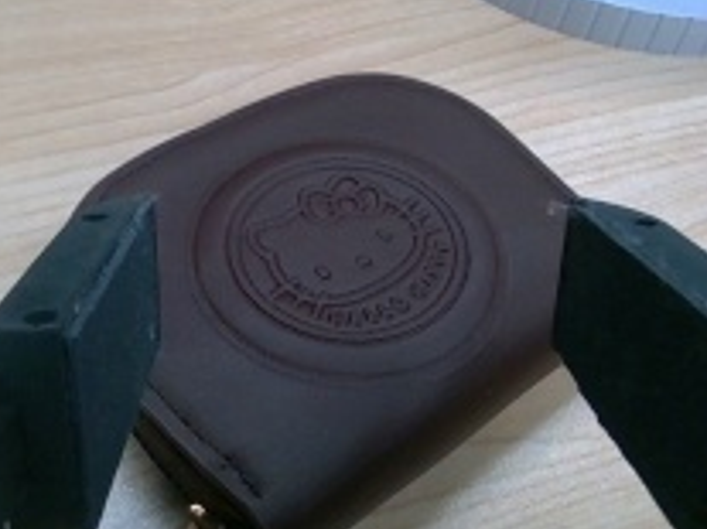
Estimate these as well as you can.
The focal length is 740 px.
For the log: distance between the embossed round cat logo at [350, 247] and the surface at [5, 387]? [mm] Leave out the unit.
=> 87
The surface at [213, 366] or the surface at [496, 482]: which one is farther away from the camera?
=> surface at [496, 482]
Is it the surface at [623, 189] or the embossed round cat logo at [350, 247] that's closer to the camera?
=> embossed round cat logo at [350, 247]
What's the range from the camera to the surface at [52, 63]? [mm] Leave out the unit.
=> 215
